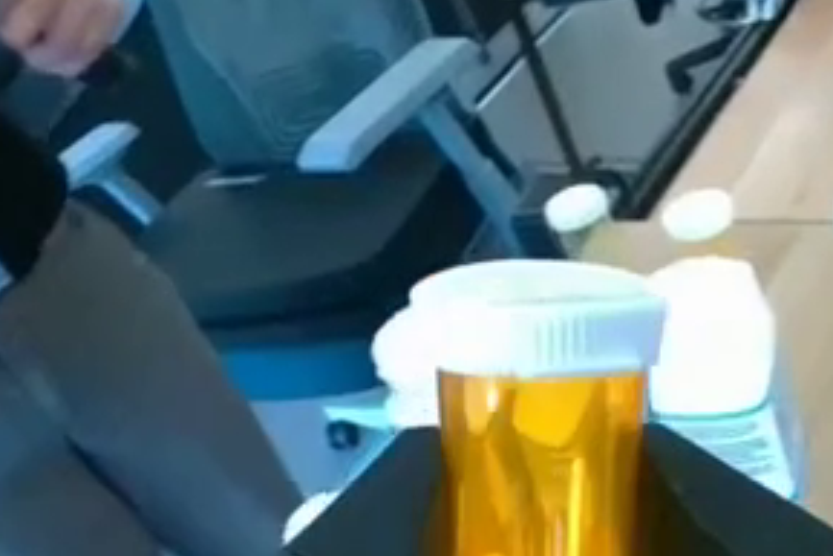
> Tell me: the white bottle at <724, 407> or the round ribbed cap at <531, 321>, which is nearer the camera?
The round ribbed cap.
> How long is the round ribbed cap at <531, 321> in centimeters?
2.4 centimeters.
